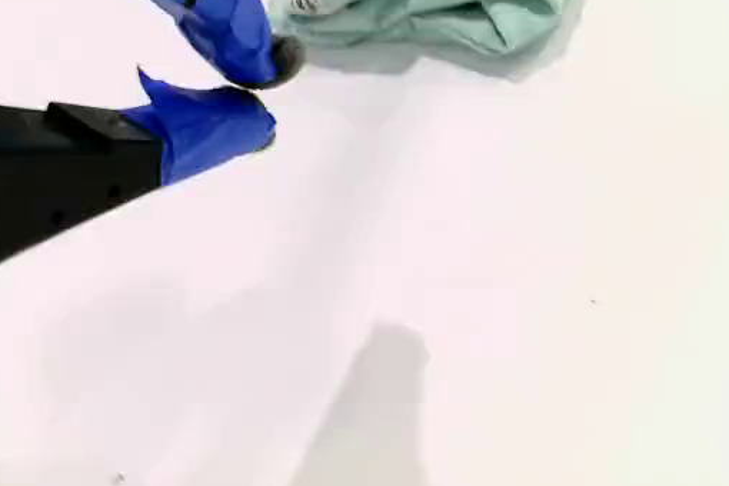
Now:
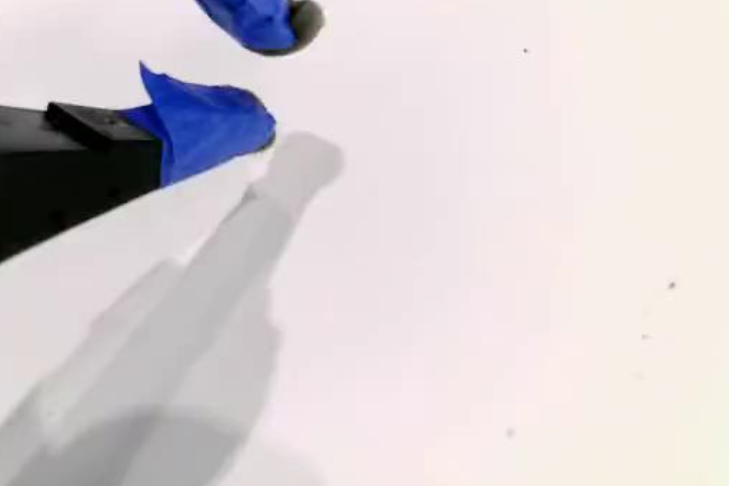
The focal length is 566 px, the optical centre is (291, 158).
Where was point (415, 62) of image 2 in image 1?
[448, 355]
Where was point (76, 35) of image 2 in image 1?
[110, 347]
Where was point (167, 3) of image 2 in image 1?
[196, 308]
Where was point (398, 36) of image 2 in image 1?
[425, 328]
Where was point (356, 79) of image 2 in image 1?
[394, 379]
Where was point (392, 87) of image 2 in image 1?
[431, 386]
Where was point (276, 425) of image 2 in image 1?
out of view
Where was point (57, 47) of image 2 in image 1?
[94, 363]
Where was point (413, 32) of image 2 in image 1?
[439, 322]
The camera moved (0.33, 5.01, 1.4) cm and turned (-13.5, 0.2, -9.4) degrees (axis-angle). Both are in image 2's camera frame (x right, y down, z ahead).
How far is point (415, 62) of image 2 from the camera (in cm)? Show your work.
Match in image 1: (448, 355)
Lens distortion: small
Without the rotation = (448, 355) rotated by (13.5, -0.2, 9.4) degrees = (415, 236)
Disparity in y = 236 - 62 = 174 px
Pixels from centre = 236 - 158 = 78 px
Depth = (focal length × move down - pixels from centre × move ahead) / disparity = (566 × 5.01 - 78 × 1.4) / 174 = (2835.66 - 109.2) / 174 = 2726.46 / 174 = 15.7 cm
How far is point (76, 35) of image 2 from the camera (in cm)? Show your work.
Match in image 1: (110, 347)
Lens distortion: small
Without the rotation = (110, 347) rotated by (13.5, -0.2, 9.4) degrees = (99, 178)
Disparity in y = 178 - 35 = 143 px
Pixels from centre = 178 - 158 = 20 px
Depth = (focal length × move down - pixels from centre × move ahead) / disparity = (566 × 5.01 - 20 × 1.4) / 143 = (2835.66 - 28) / 143 = 2807.66 / 143 = 19.6 cm
